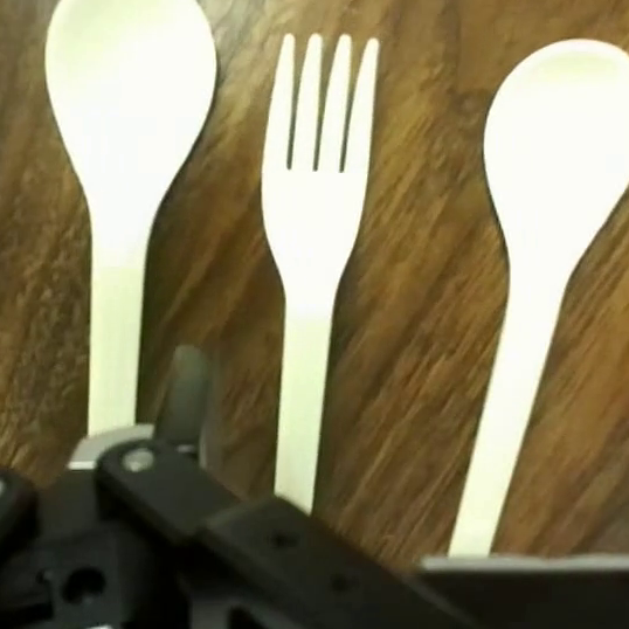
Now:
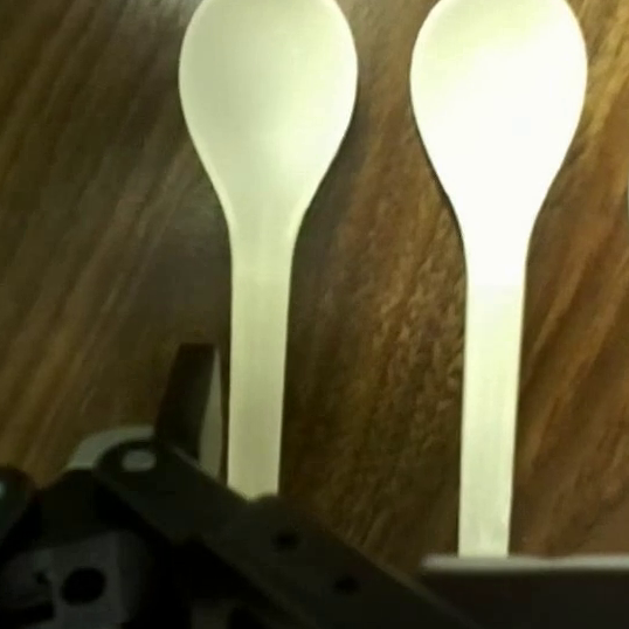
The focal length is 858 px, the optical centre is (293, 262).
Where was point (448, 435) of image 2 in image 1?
[85, 384]
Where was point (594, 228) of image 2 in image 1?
[229, 210]
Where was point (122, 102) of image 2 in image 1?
out of view
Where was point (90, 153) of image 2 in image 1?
out of view
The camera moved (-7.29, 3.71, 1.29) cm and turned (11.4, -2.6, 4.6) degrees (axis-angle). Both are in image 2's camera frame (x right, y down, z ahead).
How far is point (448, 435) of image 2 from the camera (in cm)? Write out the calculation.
Same point in image 1: (85, 384)
Lens distortion: small
With the camera's turn undone = (85, 384) rotated by (-11.4, 2.6, -4.6) degrees = (134, 579)
Parallax in x = 134 − 448 = -314 px
Pixels from centre = 134 − 293 = -159 px
Depth = (focal length × move right − pixels from centre × move ahead) ÷ parallax = (858 × (-7.29) − (-159) × 1.29) ÷ (-314) = (-6254.82 − (-205.11)) ÷ (-314) = -6049.71 ÷ (-314) = 19.3 cm
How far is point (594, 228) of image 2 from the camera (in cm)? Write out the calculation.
Same point in image 1: (229, 210)
Lens distortion: small
With the camera's turn undone = (229, 210) rotated by (-11.4, 2.6, -4.6) degrees = (271, 385)
Parallax in x = 271 − 594 = -323 px
Pixels from centre = 271 − 293 = -22 px
Depth = (focal length × move right − pixels from centre × move ahead) ÷ parallax = (858 × (-7.29) − (-22) × 1.29) ÷ (-323) = (-6254.82 − (-28.38)) ÷ (-323) = -6226.44 ÷ (-323) = 19.3 cm
